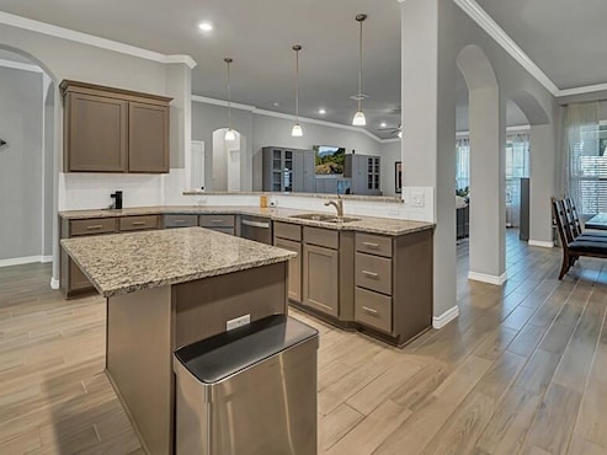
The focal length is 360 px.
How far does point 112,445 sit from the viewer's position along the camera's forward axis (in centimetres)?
168

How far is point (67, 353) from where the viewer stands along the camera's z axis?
8.28ft

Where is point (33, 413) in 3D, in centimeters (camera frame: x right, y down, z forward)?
(-141, 98, 188)

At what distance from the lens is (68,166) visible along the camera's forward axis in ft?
12.5

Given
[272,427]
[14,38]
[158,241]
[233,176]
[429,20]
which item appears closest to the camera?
[272,427]

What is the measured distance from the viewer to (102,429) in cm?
178

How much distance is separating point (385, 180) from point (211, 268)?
1085 cm

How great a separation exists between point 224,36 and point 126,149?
1721 mm

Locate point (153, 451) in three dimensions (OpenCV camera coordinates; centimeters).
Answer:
(-64, 96, 155)

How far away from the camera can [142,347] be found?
161cm

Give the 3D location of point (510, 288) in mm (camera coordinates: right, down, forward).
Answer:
(2341, 690, 4155)

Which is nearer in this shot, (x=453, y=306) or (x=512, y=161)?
(x=453, y=306)

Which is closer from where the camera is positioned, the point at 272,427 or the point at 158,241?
the point at 272,427

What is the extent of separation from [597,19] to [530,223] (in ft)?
13.3

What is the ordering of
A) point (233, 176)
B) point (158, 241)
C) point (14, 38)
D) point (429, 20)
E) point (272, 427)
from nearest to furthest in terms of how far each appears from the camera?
point (272, 427), point (158, 241), point (429, 20), point (14, 38), point (233, 176)

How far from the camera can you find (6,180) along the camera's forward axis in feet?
16.3

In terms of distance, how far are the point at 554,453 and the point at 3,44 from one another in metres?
5.42

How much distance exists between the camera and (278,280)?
5.54 ft

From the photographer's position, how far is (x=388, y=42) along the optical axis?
4321 mm

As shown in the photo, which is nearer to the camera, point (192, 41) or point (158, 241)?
point (158, 241)

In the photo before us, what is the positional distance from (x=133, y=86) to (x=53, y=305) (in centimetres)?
270

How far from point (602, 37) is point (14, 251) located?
8021 millimetres

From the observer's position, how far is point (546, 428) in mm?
1803
